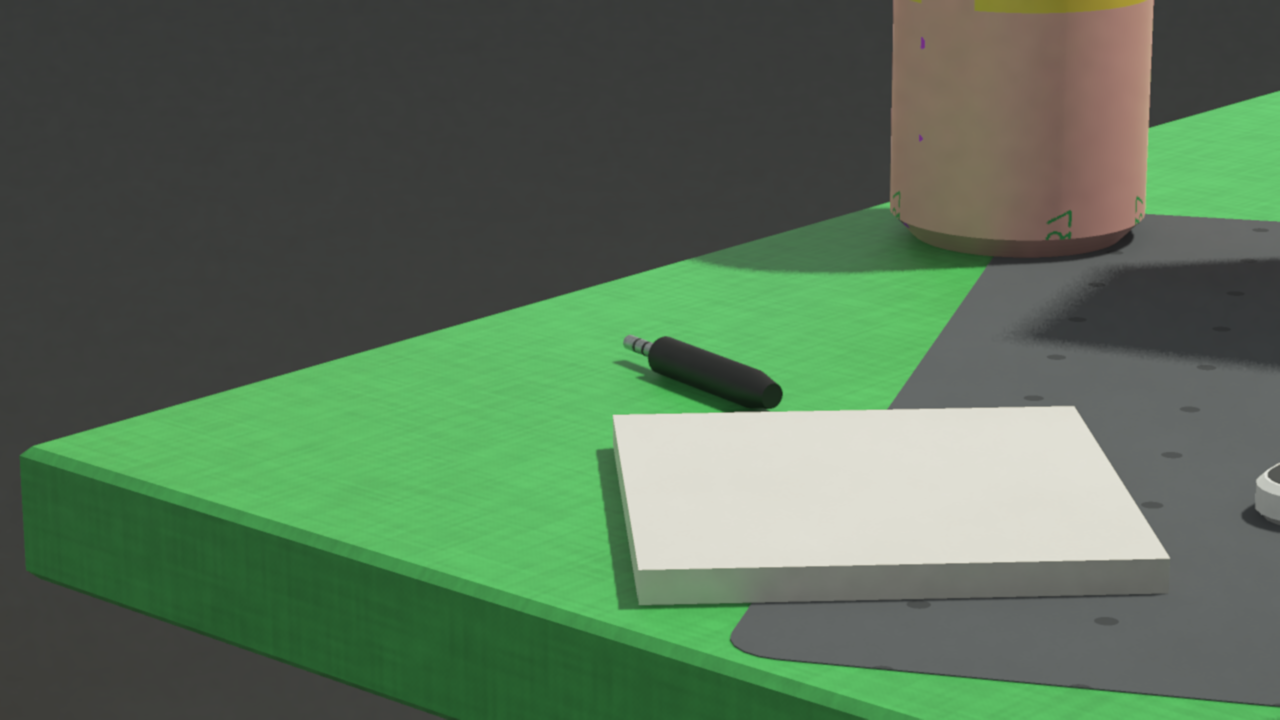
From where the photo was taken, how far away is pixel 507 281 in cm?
344.9

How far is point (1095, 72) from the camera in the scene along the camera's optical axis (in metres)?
0.84

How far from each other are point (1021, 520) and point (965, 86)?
234mm

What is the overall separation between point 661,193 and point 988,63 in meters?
3.00

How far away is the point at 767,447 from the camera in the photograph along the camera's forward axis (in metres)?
0.68

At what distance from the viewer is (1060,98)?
33.10 inches

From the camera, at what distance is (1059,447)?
0.68 m

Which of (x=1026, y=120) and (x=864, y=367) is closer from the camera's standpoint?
(x=864, y=367)

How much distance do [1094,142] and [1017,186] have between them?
0.02m

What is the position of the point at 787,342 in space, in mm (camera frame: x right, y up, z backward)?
(35, 4, -781)

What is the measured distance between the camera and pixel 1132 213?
2.833 feet

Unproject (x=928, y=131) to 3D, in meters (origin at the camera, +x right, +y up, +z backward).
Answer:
(0.074, 0.059, -0.855)

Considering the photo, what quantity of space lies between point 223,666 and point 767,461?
176.4cm

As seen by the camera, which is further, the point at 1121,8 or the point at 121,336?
the point at 121,336

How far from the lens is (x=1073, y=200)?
2.786ft

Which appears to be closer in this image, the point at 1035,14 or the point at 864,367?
the point at 864,367

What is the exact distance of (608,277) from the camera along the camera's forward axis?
3464 mm

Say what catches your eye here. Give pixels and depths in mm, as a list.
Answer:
- tile (877, 507): 641 mm
